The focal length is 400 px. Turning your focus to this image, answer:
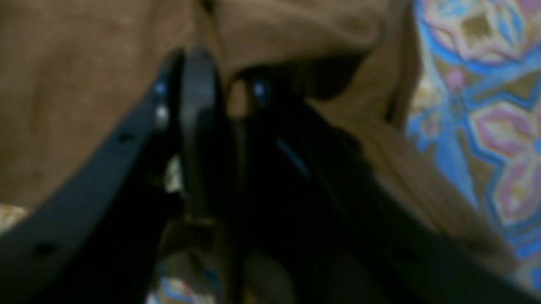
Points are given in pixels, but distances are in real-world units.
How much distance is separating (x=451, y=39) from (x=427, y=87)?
2.9 cm

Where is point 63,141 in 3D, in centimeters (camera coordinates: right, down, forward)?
(-9.7, -0.5, 17.6)

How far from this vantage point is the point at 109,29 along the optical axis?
6.56 inches

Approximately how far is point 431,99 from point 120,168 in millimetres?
192

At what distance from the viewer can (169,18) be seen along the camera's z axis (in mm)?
169

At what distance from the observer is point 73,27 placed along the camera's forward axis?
6.48 inches

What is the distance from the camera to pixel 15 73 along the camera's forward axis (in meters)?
0.166

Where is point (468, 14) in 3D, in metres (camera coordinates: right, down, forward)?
(0.105, -0.074, 0.218)

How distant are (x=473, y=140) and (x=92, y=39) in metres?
0.206

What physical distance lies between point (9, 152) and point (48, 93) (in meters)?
0.034

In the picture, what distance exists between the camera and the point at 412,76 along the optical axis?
8.63 inches

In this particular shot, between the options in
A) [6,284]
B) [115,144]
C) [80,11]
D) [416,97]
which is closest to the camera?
[6,284]

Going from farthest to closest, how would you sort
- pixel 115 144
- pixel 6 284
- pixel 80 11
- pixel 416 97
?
pixel 416 97, pixel 80 11, pixel 115 144, pixel 6 284

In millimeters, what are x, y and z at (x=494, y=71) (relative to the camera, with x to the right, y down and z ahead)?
(120, -44, 226)

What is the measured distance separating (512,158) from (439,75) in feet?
0.207

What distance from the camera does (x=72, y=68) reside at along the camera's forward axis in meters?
0.169

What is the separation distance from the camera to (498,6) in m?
0.219

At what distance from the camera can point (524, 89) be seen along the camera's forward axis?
9.08 inches

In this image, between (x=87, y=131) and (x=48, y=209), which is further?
(x=87, y=131)

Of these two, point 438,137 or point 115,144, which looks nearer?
point 115,144

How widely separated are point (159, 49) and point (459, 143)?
0.169 m

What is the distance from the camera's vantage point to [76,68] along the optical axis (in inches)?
6.67

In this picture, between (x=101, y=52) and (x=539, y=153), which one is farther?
(x=539, y=153)
